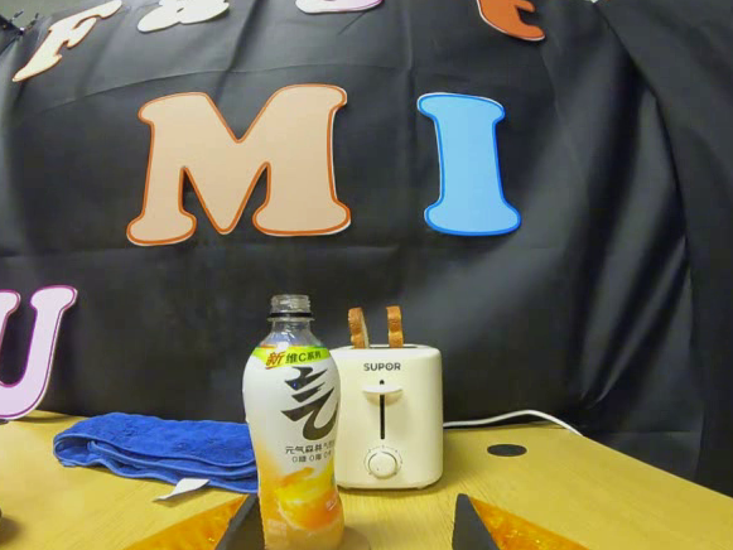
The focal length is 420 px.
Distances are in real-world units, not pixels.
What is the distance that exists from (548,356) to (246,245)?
0.641 metres

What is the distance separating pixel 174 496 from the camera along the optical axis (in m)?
0.319

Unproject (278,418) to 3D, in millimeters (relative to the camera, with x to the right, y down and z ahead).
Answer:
(-50, 90, 209)

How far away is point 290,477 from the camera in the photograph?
207mm

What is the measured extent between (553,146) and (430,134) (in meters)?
0.327

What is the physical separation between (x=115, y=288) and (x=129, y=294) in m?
0.037

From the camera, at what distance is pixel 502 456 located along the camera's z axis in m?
0.489

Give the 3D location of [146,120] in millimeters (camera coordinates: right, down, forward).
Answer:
(-433, -369, 673)

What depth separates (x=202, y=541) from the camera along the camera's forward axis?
89 mm

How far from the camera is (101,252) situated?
68.9 cm

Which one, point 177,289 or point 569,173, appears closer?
point 177,289

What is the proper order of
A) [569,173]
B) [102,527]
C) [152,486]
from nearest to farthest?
[102,527] → [152,486] → [569,173]

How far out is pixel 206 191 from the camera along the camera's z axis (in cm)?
68.1

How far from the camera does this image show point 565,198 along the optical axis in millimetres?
839

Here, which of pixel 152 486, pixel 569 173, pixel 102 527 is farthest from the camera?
pixel 569 173

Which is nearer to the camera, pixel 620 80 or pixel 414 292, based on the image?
pixel 414 292

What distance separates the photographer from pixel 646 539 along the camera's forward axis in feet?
0.681

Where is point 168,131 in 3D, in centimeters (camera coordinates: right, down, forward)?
(-37.8, -32.8, 67.3)

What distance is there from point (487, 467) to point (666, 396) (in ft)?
1.677

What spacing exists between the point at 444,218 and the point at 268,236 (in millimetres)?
337

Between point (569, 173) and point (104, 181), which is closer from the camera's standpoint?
point (104, 181)

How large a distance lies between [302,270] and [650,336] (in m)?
0.744

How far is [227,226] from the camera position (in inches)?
27.14
